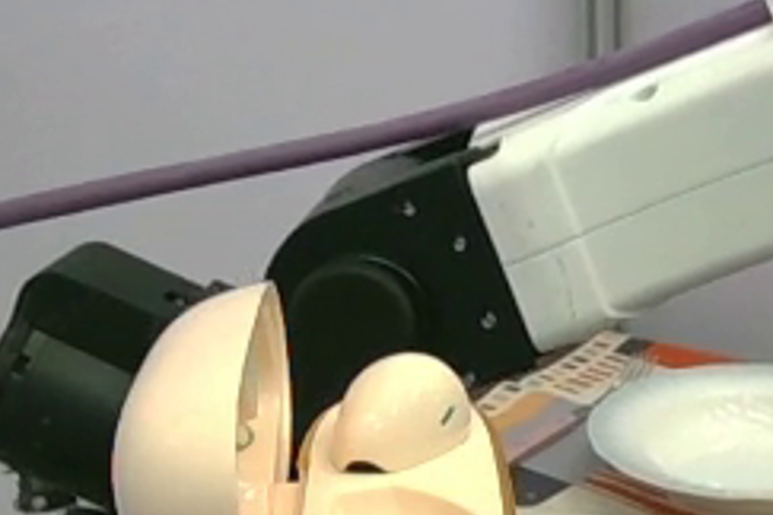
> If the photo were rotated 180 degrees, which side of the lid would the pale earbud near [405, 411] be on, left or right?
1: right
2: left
2
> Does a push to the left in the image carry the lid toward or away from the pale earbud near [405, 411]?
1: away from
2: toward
1
